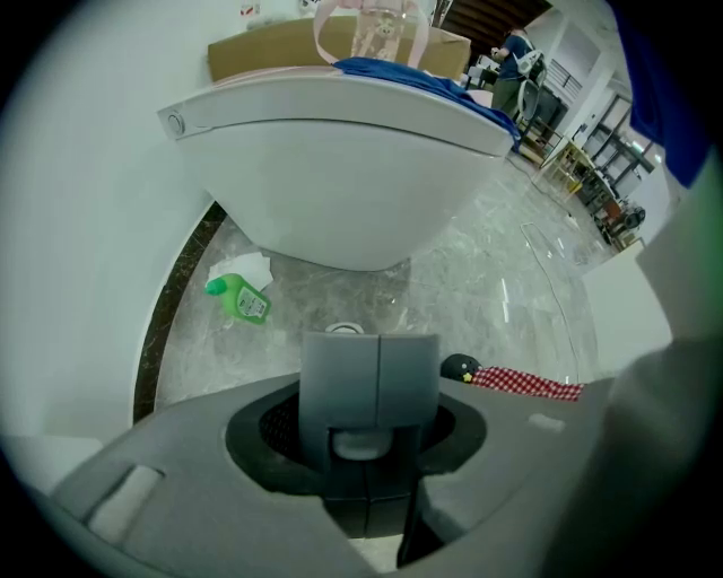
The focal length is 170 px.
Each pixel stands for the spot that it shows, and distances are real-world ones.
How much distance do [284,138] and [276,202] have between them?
0.497ft

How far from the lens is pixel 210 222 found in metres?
0.562

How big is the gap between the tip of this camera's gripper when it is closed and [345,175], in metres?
0.257

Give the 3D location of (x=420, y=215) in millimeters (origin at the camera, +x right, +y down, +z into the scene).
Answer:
(123, -135, 297)

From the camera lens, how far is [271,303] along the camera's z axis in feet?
1.666

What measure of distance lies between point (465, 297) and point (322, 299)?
509 millimetres

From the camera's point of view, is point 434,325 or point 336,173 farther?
point 434,325

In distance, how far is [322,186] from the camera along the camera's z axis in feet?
0.857

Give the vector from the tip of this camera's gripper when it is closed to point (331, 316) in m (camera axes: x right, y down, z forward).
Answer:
(-0.081, 0.039, 0.397)

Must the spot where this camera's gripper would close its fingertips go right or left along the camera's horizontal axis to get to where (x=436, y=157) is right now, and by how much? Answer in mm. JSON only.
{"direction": "right", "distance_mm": 99}

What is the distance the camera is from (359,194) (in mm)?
267

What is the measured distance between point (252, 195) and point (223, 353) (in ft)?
1.522

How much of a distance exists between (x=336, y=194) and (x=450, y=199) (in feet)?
0.650

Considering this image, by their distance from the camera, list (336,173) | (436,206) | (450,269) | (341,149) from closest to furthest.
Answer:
(341,149), (336,173), (436,206), (450,269)

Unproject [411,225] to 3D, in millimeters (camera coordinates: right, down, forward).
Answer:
(114, -125, 328)

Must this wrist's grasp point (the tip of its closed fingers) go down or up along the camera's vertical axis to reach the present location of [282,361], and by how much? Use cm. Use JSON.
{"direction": "down", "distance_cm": 16.4}

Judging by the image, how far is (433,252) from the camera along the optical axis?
626 millimetres

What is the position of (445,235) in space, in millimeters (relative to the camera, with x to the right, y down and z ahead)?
(387, -220, 670)

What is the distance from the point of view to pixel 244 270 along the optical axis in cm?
52.3

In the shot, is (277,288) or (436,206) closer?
(436,206)

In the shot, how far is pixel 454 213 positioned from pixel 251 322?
57.7 centimetres

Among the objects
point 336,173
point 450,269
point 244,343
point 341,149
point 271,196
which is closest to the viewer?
point 341,149

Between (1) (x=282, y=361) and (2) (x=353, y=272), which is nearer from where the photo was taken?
(1) (x=282, y=361)

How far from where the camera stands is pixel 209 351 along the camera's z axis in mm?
427

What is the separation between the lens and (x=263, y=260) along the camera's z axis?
55.1 centimetres

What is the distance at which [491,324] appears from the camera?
528 mm

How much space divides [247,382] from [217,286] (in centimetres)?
31.2
